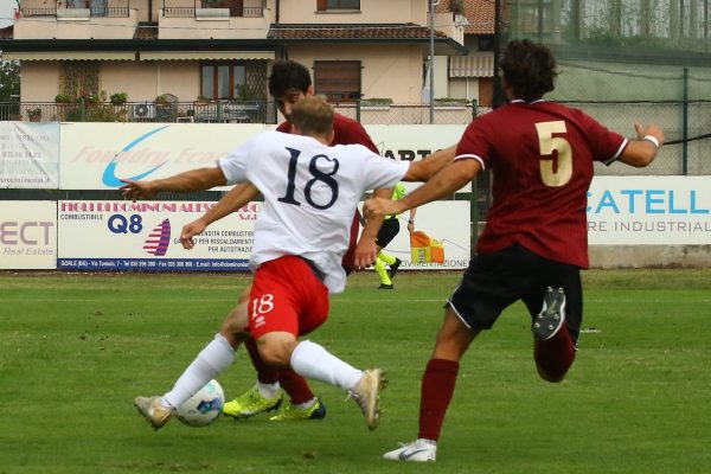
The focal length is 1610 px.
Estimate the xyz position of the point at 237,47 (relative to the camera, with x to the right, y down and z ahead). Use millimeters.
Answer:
(-4206, -6742, 57500)

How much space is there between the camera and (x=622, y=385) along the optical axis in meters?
10.8

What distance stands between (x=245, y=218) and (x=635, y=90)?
292 inches

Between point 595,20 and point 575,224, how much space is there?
844 inches

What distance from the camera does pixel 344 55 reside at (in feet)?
190

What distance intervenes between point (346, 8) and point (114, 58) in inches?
336

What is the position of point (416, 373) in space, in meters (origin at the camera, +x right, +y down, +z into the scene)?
(0.44, 1.00, 11.75)

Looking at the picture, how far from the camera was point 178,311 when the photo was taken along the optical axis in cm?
1880

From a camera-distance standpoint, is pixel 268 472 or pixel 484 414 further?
pixel 484 414

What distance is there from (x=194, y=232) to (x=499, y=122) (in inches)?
77.6

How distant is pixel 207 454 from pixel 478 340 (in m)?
7.03

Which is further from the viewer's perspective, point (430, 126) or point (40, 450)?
point (430, 126)

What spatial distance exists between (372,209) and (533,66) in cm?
102

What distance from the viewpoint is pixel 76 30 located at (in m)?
58.5

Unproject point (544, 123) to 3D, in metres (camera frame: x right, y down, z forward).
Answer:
(0.89, -0.53, 7.62)

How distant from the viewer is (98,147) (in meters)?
30.3

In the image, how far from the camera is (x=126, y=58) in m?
57.5

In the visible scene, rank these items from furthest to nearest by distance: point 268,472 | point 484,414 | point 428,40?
point 428,40 → point 484,414 → point 268,472

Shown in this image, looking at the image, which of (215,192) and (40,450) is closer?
(40,450)

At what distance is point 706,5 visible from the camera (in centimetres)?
2897

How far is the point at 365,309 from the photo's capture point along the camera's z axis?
1911 centimetres

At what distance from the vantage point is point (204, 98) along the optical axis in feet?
185

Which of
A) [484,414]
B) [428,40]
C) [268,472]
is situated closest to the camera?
[268,472]
